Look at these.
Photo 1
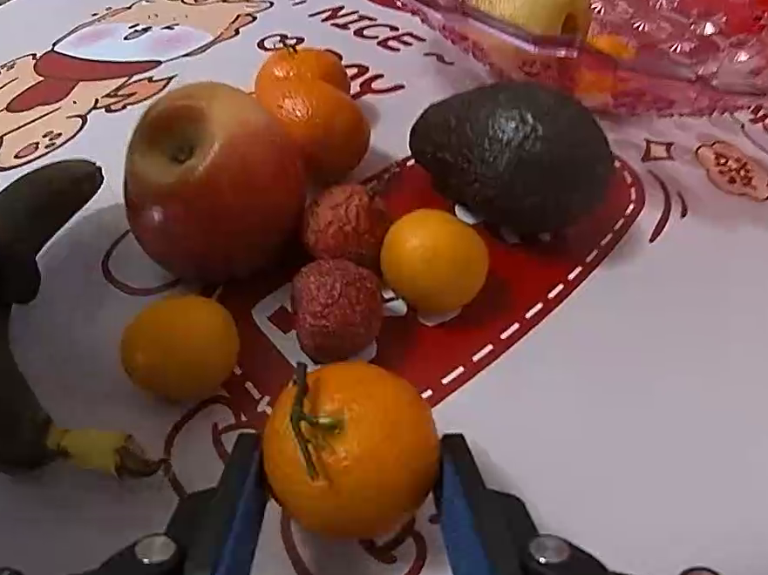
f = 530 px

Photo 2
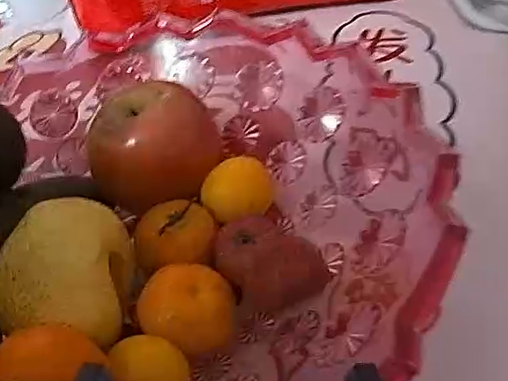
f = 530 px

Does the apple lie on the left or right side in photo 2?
left
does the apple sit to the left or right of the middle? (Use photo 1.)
left
